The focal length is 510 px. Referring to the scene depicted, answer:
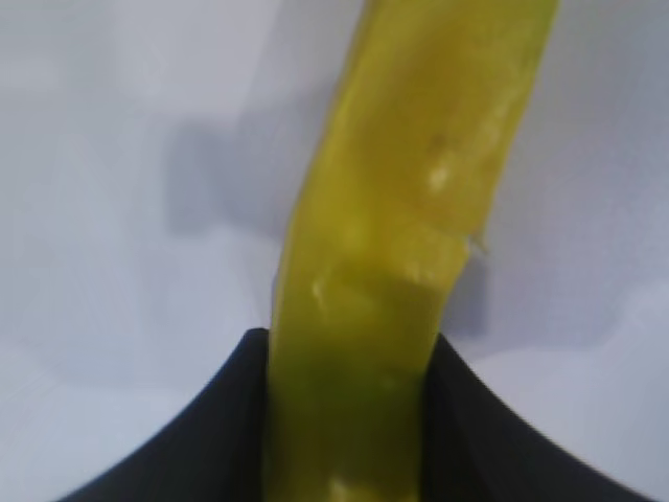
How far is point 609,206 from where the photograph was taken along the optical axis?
11.3cm

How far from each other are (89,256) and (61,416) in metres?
0.048

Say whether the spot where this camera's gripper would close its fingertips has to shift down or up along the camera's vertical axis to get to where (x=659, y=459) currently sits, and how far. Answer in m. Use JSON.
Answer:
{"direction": "down", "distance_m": 0.024}

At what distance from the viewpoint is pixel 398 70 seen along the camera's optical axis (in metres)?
0.087

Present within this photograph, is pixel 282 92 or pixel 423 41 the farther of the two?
pixel 282 92

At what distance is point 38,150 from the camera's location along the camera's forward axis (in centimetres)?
12.3

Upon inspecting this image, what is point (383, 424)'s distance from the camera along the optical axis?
9.9 cm

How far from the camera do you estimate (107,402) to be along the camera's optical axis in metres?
0.139

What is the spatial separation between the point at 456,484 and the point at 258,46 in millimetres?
91

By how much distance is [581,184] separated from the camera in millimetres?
112

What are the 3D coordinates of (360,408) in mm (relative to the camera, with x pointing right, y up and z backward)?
(5, -33, -98)

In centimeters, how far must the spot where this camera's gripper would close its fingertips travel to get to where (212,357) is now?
3.6

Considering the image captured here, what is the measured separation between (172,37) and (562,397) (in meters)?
0.123

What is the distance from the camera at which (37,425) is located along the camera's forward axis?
5.66 inches

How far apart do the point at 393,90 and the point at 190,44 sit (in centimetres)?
5.1

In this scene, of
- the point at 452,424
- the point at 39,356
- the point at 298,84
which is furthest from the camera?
the point at 39,356

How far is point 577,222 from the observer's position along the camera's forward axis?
0.376 feet

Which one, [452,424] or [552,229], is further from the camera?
[552,229]

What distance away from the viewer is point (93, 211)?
4.95 inches

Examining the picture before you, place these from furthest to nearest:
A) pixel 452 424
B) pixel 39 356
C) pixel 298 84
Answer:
pixel 39 356
pixel 298 84
pixel 452 424

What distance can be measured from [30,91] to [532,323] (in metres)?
0.128

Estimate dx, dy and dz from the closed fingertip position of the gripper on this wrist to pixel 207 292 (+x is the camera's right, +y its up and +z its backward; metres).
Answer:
(-0.034, 0.017, -0.007)

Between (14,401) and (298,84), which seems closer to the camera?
(298,84)

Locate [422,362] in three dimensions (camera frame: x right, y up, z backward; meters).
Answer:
(0.017, -0.025, -0.099)

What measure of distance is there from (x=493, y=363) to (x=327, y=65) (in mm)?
80

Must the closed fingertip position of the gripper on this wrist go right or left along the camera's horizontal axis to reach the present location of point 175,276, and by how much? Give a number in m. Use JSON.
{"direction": "left", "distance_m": 0.042}

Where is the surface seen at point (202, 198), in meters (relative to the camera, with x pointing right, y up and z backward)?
(-0.031, 0.008, -0.122)
